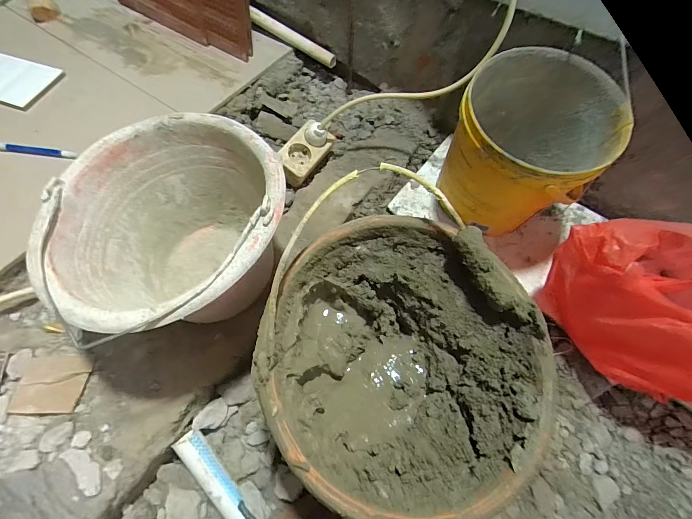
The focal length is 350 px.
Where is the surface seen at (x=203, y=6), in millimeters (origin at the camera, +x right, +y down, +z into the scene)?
(-250, -442, 606)

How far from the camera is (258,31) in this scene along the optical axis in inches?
26.40

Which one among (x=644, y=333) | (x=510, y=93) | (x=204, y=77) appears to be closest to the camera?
(x=644, y=333)

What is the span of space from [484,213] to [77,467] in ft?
1.907

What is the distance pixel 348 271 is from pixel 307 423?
0.529 feet

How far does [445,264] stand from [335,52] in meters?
0.489

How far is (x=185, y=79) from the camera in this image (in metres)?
0.628

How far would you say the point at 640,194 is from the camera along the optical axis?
0.529 meters

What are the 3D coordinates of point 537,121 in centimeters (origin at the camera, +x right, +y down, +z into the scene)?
(29.0, -20.9, 52.4)

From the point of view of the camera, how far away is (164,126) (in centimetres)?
41.1

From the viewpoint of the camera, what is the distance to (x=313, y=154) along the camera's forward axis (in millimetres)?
566

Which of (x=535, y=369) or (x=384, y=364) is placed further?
(x=384, y=364)

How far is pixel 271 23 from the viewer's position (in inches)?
25.87

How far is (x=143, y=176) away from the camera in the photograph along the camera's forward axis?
1.437ft

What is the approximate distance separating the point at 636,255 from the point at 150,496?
603 millimetres

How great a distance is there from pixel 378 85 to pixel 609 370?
585 mm

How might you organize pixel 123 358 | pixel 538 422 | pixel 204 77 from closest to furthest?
pixel 538 422
pixel 123 358
pixel 204 77

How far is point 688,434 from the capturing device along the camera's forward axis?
1.505 ft

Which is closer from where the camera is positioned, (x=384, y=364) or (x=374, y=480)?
(x=374, y=480)

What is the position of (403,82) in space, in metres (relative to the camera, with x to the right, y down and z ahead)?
(0.105, -0.321, 0.627)

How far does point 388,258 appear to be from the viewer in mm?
390

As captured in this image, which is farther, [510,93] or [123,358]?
[510,93]

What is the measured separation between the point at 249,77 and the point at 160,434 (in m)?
0.581
